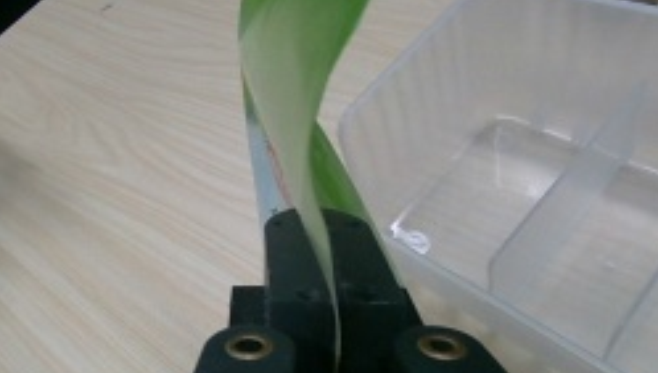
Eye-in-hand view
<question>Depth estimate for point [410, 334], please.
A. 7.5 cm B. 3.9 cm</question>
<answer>A.</answer>
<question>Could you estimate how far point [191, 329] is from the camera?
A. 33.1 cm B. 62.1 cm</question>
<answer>A.</answer>
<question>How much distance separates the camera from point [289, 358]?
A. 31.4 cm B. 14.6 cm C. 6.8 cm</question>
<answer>C.</answer>
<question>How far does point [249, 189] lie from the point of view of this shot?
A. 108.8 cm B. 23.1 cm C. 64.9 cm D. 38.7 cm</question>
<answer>D.</answer>
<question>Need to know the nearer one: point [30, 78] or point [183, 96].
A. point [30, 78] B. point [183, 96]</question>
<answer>B.</answer>
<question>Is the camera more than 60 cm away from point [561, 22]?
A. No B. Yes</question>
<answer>A.</answer>
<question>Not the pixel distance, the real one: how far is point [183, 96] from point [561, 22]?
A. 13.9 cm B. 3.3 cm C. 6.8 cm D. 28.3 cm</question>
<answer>D.</answer>
